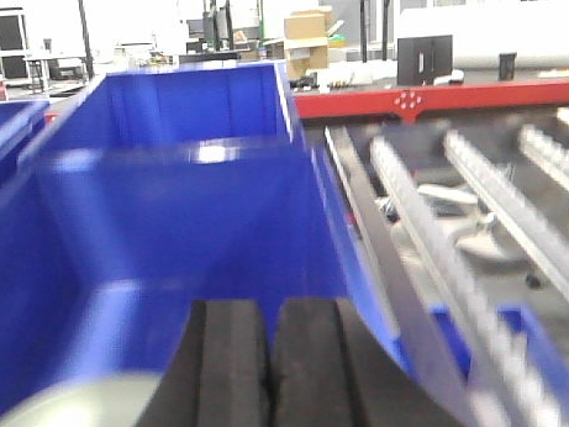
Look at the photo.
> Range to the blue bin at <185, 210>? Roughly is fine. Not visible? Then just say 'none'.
Approx. 73 cm.
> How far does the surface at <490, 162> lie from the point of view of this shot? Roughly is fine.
Approx. 130 cm.
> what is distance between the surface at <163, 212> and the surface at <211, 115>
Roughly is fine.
Approx. 44 cm.
